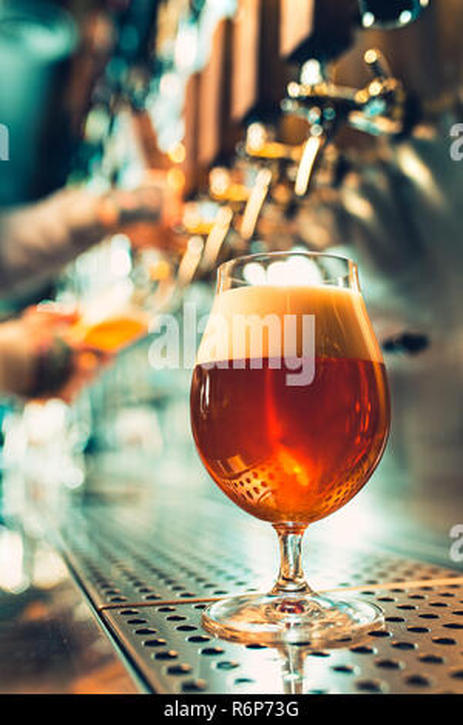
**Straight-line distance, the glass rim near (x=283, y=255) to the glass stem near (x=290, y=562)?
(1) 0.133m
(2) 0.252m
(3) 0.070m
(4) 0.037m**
1

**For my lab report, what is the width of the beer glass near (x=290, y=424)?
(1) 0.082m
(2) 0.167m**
1

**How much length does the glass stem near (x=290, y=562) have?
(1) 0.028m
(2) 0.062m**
1

